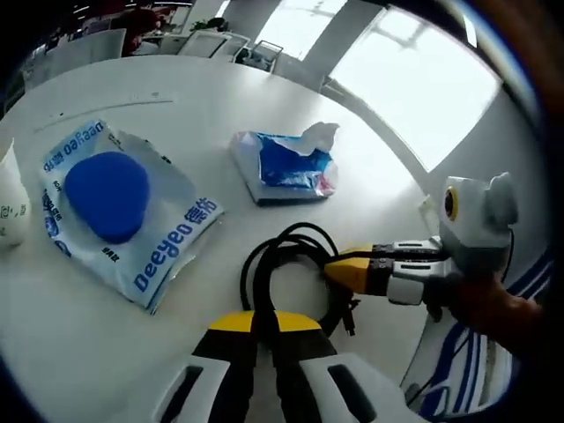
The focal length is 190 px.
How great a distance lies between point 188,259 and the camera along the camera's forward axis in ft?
0.43

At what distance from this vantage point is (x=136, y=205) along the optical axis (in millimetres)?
124

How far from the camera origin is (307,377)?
0.05m

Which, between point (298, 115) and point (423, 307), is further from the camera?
point (298, 115)

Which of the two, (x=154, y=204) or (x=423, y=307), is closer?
(x=154, y=204)

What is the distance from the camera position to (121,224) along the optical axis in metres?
0.11

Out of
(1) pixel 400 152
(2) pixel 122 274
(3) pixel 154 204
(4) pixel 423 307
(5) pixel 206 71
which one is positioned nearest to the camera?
(2) pixel 122 274

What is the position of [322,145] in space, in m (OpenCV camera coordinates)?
(0.067, -0.108, 0.238)

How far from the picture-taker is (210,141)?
0.706 ft

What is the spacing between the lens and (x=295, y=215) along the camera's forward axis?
0.679 feet

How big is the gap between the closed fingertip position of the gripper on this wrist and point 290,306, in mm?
39

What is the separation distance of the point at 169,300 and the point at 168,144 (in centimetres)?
17.6

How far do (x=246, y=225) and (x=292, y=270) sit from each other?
61 millimetres

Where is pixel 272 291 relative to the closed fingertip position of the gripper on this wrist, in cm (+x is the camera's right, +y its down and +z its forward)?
(0.1, 0.8, 2.9)

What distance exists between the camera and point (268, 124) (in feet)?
0.96

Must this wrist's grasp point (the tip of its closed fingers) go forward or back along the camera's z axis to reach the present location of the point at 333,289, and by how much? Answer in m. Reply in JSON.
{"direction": "forward", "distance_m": 0.052}

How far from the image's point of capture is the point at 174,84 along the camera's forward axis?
27.2 centimetres

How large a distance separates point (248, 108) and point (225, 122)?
0.289 ft

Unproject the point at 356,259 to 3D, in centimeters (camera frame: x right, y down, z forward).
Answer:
(7.0, 3.0, 14.7)

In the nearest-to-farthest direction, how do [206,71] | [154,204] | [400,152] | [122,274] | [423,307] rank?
[122,274]
[154,204]
[423,307]
[206,71]
[400,152]

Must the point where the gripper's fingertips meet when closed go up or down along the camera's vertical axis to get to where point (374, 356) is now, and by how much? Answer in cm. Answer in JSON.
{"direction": "down", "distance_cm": 10.5}

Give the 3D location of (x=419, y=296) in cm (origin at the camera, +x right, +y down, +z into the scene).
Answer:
(10.2, 5.1, 9.4)

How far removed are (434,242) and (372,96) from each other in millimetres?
2281

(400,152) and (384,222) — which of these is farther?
(400,152)

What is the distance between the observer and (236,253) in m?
0.16

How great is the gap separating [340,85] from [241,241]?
255.4 cm

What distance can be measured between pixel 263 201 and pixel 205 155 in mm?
89
